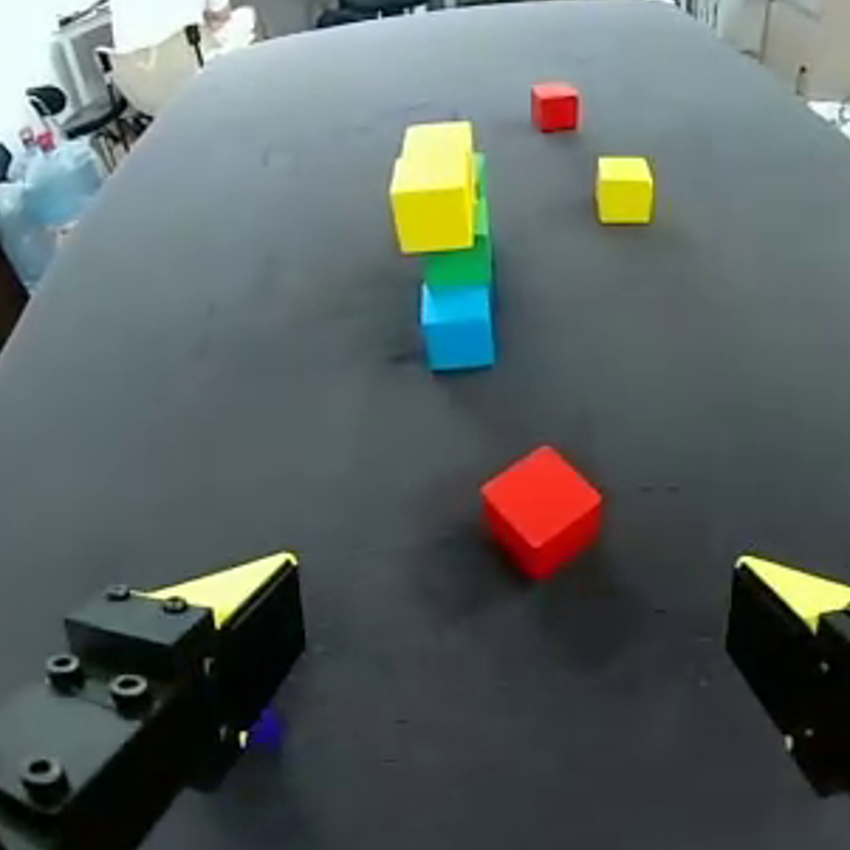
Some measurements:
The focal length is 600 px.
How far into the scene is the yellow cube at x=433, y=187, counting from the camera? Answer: About 22.4 cm
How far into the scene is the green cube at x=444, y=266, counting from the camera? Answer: About 26.3 cm
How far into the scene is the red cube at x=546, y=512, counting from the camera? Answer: About 19.2 cm
